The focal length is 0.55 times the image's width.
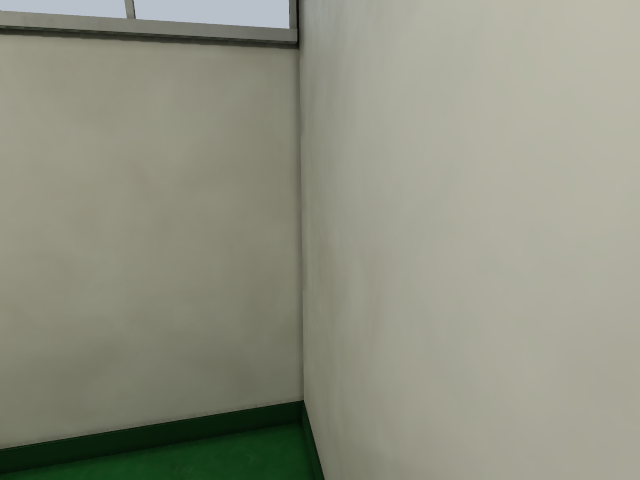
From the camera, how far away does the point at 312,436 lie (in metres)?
1.557

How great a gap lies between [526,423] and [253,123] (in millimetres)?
1262

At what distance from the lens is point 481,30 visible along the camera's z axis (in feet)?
1.216

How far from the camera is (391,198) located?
0.613m

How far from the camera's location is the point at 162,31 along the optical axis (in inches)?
46.23

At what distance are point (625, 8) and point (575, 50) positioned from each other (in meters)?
0.038

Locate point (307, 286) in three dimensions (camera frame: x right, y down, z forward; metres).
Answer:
(-0.051, 0.189, 1.468)

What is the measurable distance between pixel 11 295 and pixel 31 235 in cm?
24.9

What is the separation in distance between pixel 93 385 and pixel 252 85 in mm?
1375

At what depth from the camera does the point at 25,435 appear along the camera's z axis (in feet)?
4.926

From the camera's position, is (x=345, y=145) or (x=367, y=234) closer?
(x=367, y=234)

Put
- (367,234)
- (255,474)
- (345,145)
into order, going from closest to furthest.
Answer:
(367,234), (345,145), (255,474)

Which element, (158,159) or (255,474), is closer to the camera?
(158,159)

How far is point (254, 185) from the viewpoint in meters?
1.420

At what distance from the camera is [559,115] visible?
289 mm

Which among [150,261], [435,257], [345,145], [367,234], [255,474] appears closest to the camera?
[435,257]

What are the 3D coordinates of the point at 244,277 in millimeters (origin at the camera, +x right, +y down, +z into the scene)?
(-317, 158, 1520)

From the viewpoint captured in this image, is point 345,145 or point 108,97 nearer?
point 345,145

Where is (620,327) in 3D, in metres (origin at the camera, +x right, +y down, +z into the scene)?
(0.210, 0.061, 0.252)

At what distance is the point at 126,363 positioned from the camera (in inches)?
59.48

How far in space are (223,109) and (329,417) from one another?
3.751 ft

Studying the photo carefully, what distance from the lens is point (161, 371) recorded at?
1.557 meters

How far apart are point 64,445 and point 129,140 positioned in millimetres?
1322
